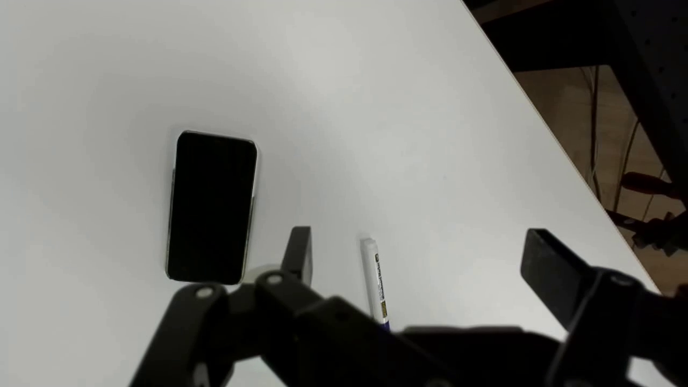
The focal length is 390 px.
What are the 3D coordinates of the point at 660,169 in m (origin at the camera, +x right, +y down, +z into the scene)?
(1.032, -0.087, 1.294)

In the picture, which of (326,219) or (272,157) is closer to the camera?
(272,157)

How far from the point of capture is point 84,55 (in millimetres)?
332

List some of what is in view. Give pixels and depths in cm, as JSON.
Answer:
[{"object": "marker", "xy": [378, 285], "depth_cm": 42.6}]

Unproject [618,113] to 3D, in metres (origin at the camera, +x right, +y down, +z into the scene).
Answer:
(0.846, -0.255, 1.224)

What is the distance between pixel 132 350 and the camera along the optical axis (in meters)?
0.406

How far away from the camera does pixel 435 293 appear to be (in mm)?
446

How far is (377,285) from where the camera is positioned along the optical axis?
42.6cm

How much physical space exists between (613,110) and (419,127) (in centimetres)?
113.4

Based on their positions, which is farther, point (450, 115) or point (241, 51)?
point (450, 115)

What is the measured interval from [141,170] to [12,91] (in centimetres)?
11.6

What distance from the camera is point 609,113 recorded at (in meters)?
1.220

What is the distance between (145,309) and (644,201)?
1507mm

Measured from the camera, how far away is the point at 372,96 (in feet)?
1.237

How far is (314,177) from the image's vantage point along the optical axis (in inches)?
15.34

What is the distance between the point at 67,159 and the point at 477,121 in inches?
15.16

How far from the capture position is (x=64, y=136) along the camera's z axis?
1.132ft

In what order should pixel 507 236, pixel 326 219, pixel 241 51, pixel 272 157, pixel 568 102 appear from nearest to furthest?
pixel 241 51
pixel 272 157
pixel 326 219
pixel 507 236
pixel 568 102
